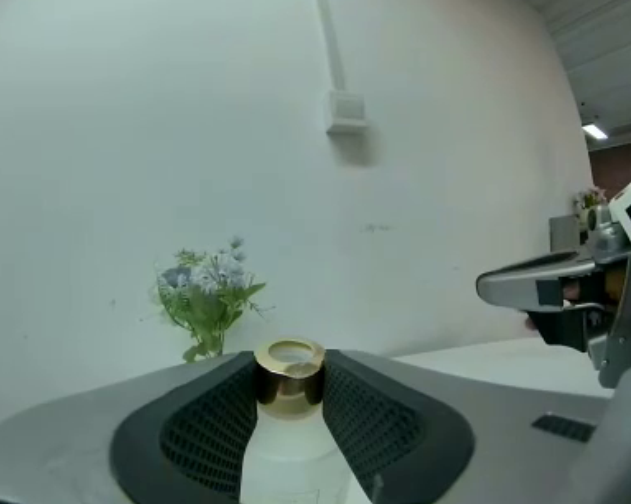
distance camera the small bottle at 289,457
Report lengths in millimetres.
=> 303 mm
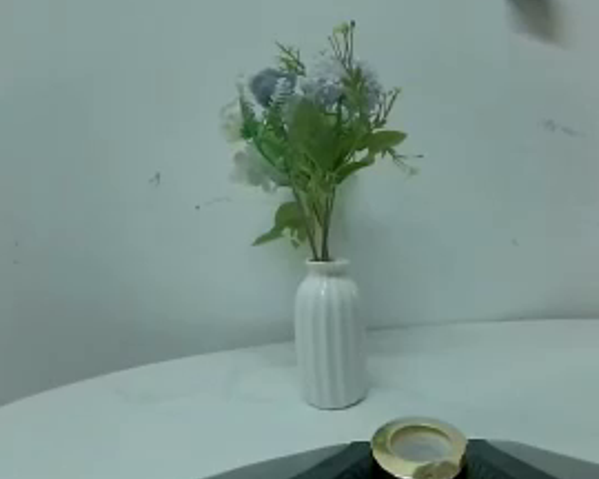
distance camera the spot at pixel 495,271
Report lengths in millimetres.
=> 416 mm
